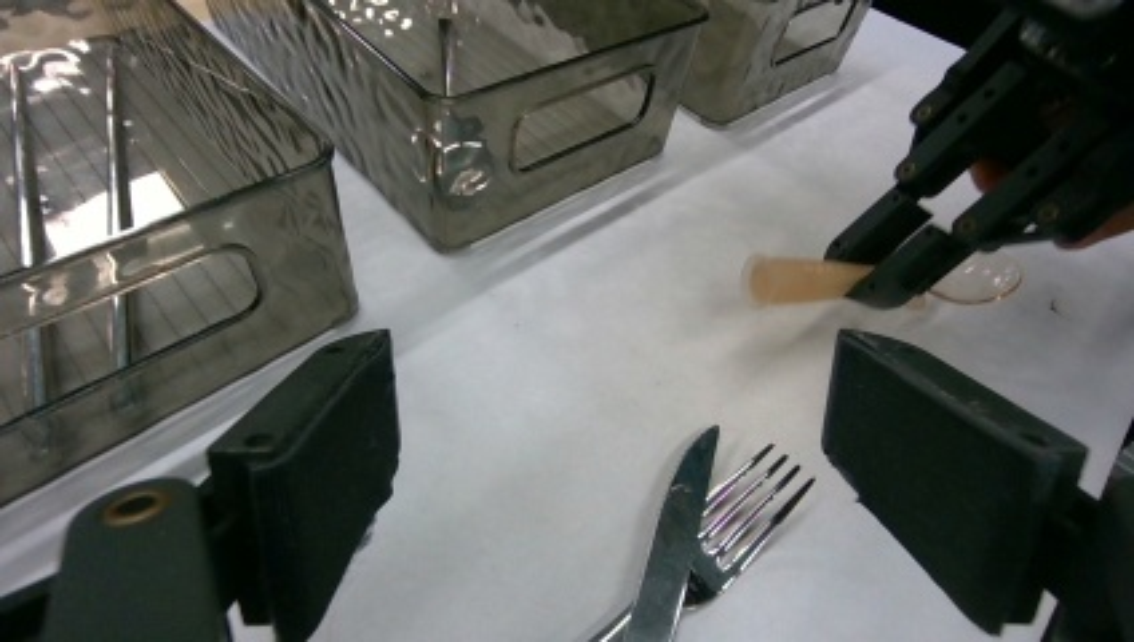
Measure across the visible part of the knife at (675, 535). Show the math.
Actual size ≈ 1.4 cm
Opposite edges: (655, 529), (696, 541)
Size in pixels = √((696 - 655)² + (541 - 529)²) = 43 px
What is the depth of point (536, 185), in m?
0.264
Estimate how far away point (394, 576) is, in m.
0.173
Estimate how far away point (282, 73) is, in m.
0.301
